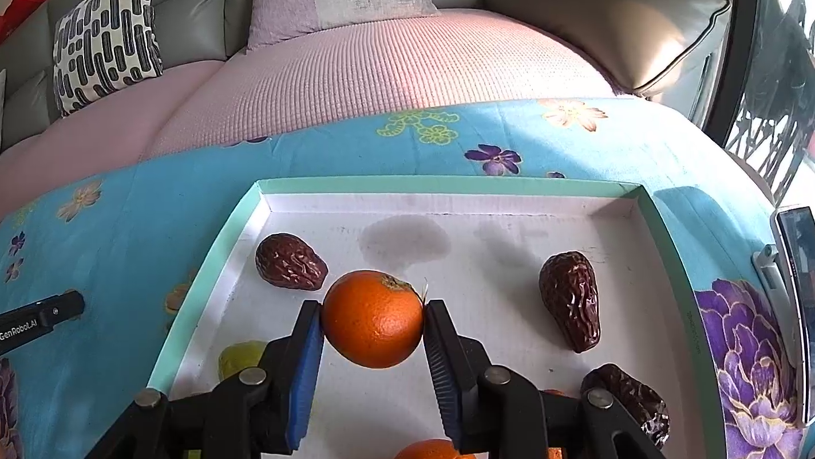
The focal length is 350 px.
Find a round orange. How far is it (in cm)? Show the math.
Pixel: (370, 313)
Endpoints: (324, 298), (420, 339)
Apparent size = sqrt((420 - 324)^2 + (339 - 298)^2) = 104 px
True size: about 3.4 cm
Depth = focal length * true size / apparent size = 350 * 3.4 / 104 = 11.4 cm
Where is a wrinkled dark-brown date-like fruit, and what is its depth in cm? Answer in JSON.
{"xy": [566, 277], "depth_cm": 16.0}
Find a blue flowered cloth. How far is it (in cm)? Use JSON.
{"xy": [128, 238], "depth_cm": 28.2}
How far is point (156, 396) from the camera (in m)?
0.06
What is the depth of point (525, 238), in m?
0.22
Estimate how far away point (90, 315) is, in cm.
22.1
